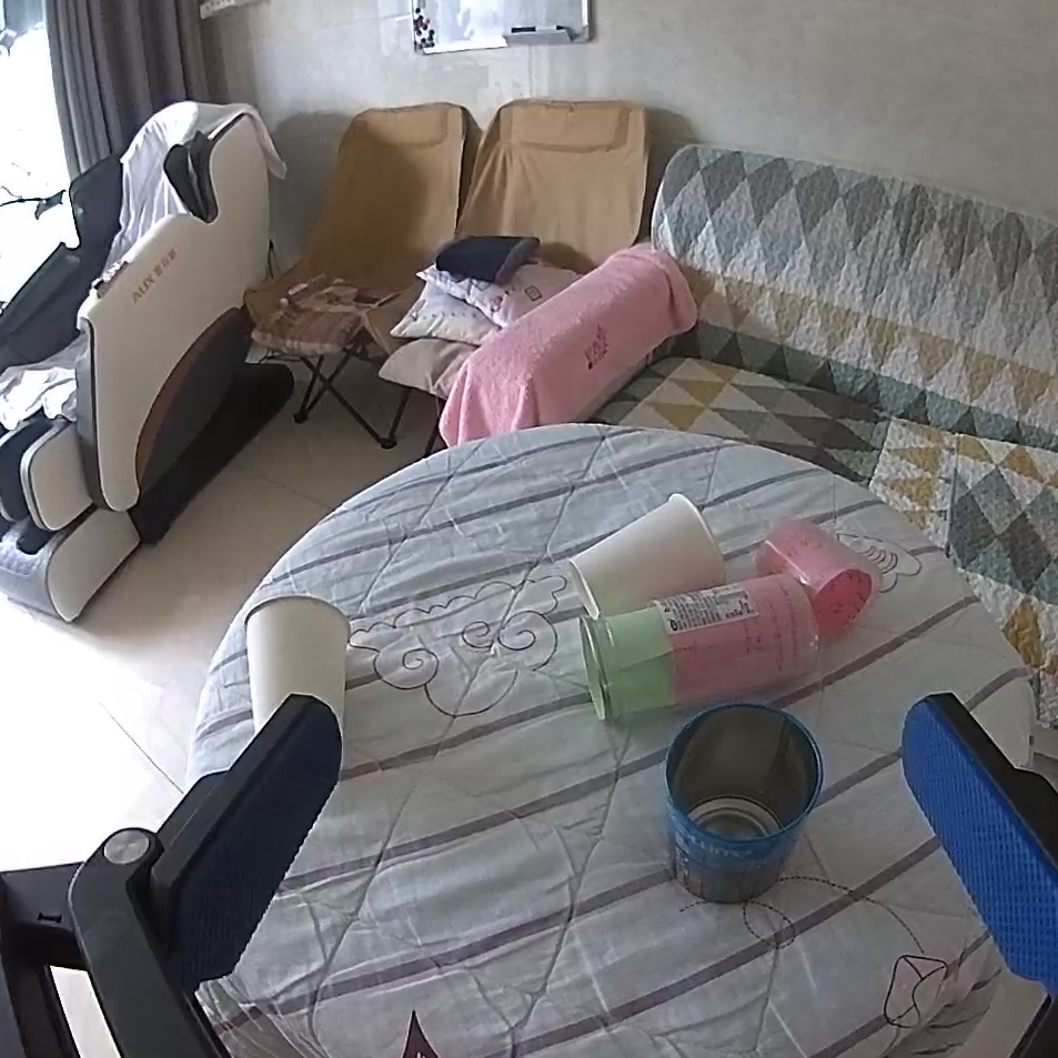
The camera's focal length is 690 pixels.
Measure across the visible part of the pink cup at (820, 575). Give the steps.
True span ≈ 8.5 cm
Opposite edges: (773, 526), (859, 615)
Apparent span = √((859 - 773)² + (615 - 526)²) = 124 px
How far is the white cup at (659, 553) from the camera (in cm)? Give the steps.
True span ≈ 9.2 cm
Opposite edges: (578, 585), (711, 534)
Apparent span = √((711 - 578)² + (585 - 534)²) = 142 px
Depth = focal length × true span / apparent span = 690 × 9.2 / 142 = 44.7 cm
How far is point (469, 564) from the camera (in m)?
0.504
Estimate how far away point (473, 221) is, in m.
1.718
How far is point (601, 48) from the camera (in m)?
1.421
